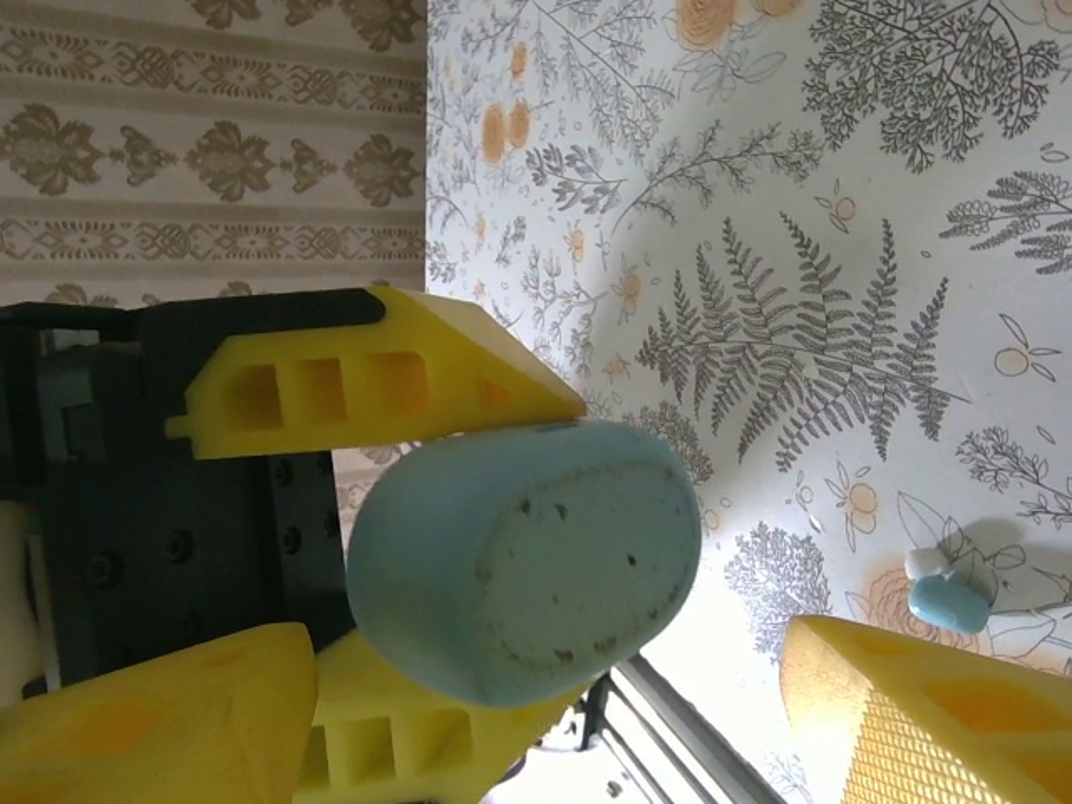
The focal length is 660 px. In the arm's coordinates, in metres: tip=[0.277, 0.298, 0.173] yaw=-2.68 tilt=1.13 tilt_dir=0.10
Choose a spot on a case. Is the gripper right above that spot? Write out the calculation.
Case: at (521, 578)
Going straight down, the gripper lands at: (549, 650)
Error right in the picture ≈ 0.002 m
Error up in the picture ≈ 0.013 m
Picture right, in the arm's axes = (cos(yaw), sin(yaw)) = (cos(-2.68), sin(-2.68)) = (-0.895, -0.445)
Picture up, in the arm's axes = (-sin(yaw), cos(yaw)) = (0.445, -0.895)
Move = error right × picture right + error up × picture up = 0.002 × (-0.895, -0.445) + 0.013 × (0.445, -0.895) = (0.004, -0.013) m
Goal = tip + move = (0.277, 0.298) + (0.004, -0.013) = (0.281, 0.285) m
Distance to move = √(0.004² + (-0.013)²) = 0.014 m
Lined up (within 0.02 m)? 0.014 < 0.02, so yes
